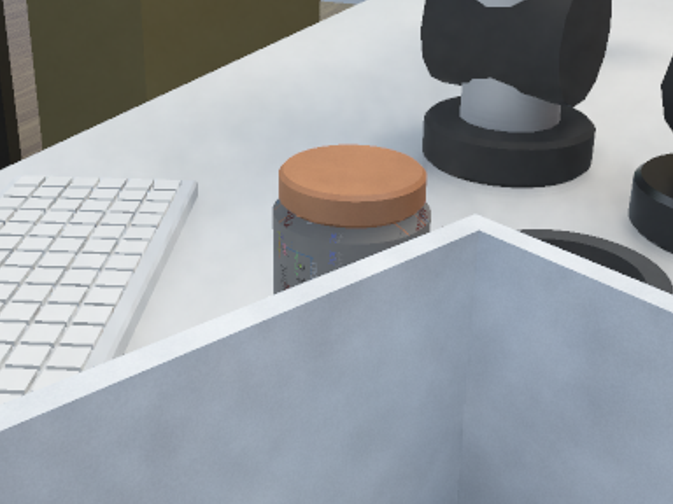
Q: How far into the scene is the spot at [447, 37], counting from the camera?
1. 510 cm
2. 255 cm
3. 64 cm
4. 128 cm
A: 3
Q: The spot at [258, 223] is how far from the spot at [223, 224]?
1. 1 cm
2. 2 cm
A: 2
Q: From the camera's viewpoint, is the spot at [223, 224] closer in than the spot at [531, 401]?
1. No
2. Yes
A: 1
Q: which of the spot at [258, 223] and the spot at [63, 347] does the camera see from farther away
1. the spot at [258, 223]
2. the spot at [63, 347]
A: 1
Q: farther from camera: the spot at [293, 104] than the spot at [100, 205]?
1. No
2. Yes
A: 2
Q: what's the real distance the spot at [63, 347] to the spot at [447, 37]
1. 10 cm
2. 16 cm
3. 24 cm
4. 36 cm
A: 4
